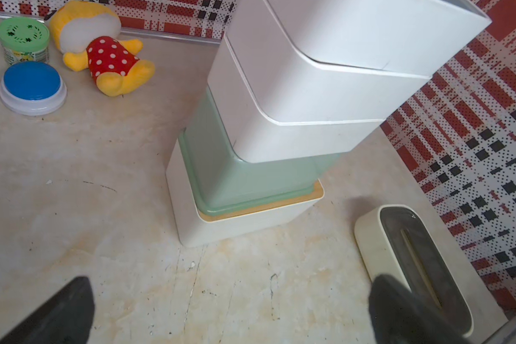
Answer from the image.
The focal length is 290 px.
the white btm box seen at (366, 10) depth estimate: 18 cm.
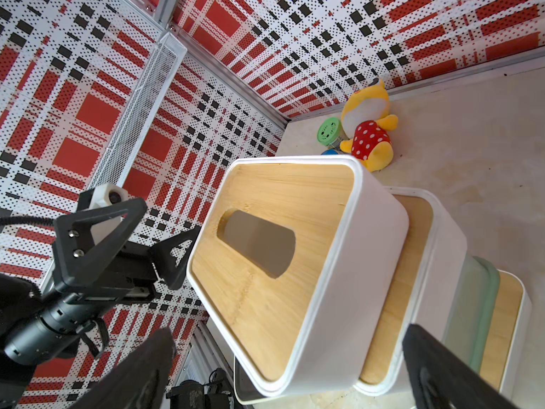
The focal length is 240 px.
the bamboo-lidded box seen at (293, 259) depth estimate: 14 cm.
